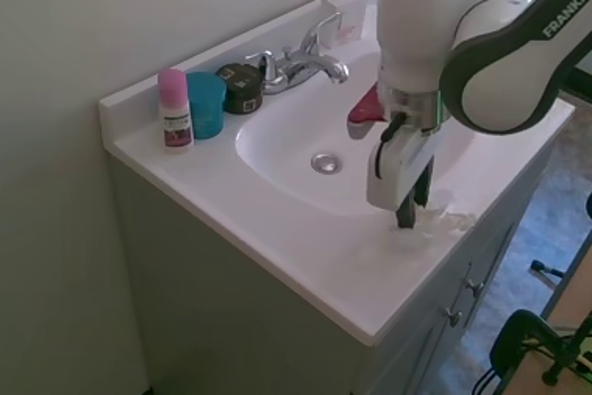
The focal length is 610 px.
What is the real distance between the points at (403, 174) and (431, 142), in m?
0.088
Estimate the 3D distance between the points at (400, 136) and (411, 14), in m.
0.136
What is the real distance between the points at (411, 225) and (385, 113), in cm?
17.6
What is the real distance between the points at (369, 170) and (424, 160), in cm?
9.4
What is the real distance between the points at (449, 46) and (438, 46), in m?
0.014
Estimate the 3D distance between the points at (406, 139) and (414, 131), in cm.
1.9
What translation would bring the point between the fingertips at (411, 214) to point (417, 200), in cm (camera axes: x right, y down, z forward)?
0.9, -1.8, 0.8
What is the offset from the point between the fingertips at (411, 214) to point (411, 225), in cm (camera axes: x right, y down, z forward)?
-0.3, 1.2, -2.7
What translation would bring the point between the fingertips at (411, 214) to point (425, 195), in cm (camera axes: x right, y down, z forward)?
1.8, -2.5, -0.5
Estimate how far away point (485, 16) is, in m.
0.572
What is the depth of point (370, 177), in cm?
66.9
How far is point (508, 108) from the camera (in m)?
0.533
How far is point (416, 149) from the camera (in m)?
0.700
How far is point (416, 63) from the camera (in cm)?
62.5
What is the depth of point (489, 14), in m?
0.570
